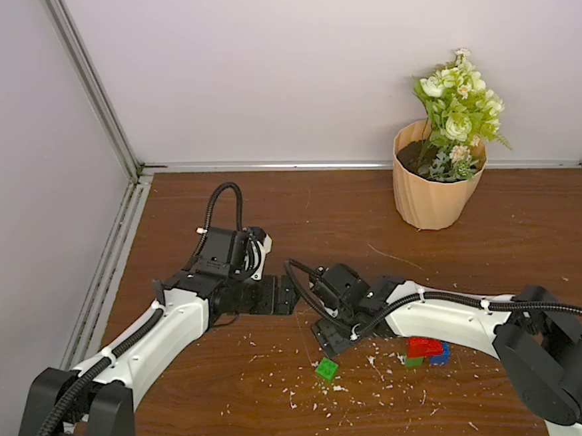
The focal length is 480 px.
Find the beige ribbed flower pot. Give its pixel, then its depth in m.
(425, 204), 1.003 m
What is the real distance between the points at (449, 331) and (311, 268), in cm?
31.6
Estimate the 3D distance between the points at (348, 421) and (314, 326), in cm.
17.5
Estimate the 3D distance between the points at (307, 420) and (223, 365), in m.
0.192
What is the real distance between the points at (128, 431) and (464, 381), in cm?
62.0
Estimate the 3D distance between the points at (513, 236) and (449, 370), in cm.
37.4
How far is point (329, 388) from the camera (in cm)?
87.9
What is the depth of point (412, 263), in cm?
104.7
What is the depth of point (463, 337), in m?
0.571
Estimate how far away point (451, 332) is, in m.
0.587
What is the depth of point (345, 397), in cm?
86.7
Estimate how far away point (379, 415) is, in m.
0.846
